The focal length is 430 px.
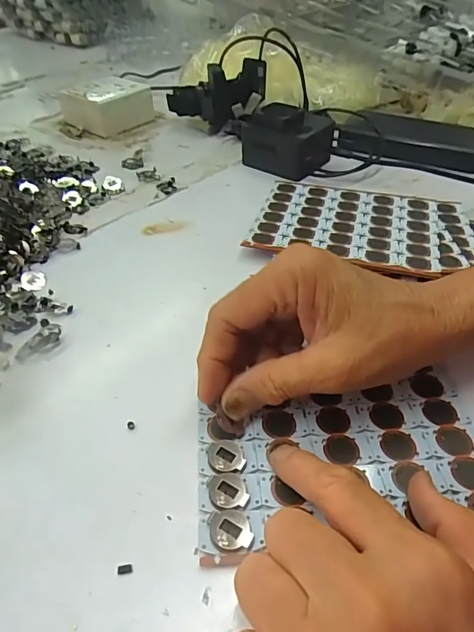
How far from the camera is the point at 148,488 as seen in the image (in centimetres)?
21.2

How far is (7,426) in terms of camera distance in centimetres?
23.8

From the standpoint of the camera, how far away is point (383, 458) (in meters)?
0.220

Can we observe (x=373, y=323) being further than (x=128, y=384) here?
No

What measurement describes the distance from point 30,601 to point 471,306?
0.239 m

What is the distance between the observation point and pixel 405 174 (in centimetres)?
44.5

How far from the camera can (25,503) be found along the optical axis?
20.7cm

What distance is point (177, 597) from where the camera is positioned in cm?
17.9

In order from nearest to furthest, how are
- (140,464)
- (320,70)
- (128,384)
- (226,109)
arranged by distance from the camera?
(140,464), (128,384), (226,109), (320,70)

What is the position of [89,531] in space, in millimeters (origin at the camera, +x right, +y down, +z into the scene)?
(-68, 100, 197)

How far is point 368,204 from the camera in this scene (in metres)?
0.385

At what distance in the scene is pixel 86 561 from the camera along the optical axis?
18.8 cm

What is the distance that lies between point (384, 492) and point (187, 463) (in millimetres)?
98

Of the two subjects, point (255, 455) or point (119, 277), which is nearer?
point (255, 455)

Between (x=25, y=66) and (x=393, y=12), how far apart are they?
71.7 cm

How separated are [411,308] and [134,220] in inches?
10.90

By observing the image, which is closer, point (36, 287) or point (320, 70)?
point (36, 287)

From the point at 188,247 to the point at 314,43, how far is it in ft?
1.240

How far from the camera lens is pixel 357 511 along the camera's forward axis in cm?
15.5

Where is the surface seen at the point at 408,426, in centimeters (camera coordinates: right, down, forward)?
(9.4, 6.0, 23.4)

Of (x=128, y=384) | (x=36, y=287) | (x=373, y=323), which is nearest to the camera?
(x=373, y=323)

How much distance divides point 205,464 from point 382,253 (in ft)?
0.698

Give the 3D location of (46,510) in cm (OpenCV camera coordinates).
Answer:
(-9.1, 9.3, 20.4)
